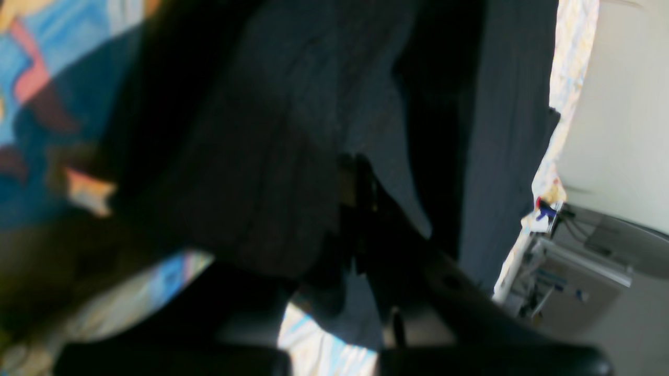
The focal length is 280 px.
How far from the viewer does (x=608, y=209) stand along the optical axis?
88.4 centimetres

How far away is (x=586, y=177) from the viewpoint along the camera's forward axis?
0.89 metres

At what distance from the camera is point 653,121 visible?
26.92 inches

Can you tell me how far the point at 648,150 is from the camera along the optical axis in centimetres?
72.1

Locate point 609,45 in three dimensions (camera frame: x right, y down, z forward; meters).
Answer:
(0.645, -0.348, 0.666)

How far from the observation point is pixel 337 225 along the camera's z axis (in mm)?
99

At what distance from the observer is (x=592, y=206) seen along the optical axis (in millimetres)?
920

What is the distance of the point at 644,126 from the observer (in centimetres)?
70.3

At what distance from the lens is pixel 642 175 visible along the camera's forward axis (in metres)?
0.76

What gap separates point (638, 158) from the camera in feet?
2.45

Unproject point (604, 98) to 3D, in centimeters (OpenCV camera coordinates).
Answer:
(69.1, -24.2, 73.1)

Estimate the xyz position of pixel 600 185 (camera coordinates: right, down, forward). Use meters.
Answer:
(0.803, -0.016, 0.865)

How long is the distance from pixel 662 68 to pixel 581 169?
337mm

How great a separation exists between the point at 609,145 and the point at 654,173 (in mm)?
121
